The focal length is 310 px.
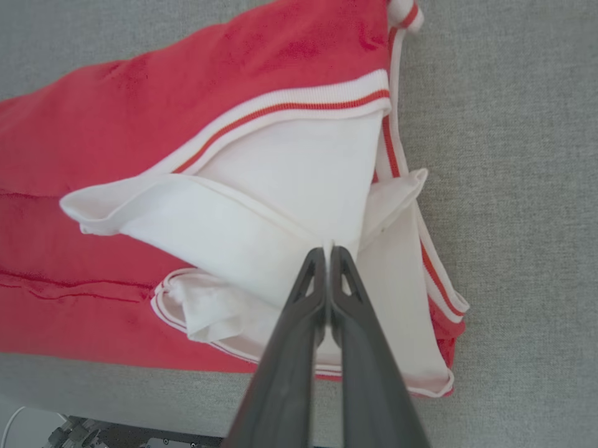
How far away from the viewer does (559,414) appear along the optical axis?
13.1 cm

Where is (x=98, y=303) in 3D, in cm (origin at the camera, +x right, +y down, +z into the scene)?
(-11.6, 4.7, 18.8)

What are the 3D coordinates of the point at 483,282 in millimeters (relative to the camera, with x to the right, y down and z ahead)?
(90, 29, 138)

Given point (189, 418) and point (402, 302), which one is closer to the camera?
point (402, 302)

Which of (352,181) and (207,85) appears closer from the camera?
(352,181)

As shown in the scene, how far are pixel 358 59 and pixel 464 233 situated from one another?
0.092m

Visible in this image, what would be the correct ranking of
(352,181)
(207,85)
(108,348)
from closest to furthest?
(352,181) < (207,85) < (108,348)

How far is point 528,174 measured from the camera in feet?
0.433

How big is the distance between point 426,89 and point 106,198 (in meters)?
0.165

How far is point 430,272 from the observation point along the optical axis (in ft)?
0.441

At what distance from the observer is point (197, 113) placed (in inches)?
6.03

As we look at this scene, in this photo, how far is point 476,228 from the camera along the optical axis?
138mm

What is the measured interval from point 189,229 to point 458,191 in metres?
0.128

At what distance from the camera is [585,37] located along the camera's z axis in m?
0.128

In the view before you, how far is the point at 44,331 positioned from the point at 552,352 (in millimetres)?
291

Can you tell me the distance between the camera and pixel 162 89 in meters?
0.160

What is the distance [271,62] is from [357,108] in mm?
44

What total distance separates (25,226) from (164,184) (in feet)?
0.444

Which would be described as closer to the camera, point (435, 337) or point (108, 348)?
point (435, 337)

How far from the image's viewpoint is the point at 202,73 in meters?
0.151

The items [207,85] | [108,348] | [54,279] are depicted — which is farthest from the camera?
[54,279]

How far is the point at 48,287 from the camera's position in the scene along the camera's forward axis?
20.3 centimetres

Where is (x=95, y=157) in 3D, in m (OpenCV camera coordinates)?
(-0.106, -0.035, 0.176)
